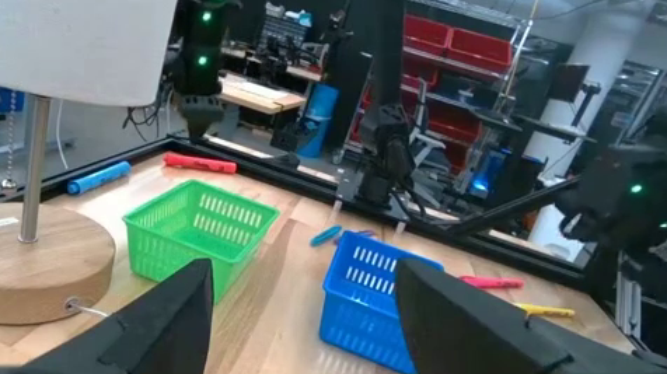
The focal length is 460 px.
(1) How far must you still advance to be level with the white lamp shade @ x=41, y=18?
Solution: It's 7.3 in.
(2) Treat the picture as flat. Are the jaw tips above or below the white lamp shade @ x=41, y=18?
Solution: In the picture, the jaw tips are below the white lamp shade @ x=41, y=18.
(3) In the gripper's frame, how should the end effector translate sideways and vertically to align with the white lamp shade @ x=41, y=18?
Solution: Go 5.6 in left and 2.6 in up.
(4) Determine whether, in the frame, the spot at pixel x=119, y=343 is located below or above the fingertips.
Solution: The spot at pixel x=119, y=343 appears below the fingertips in the frame.
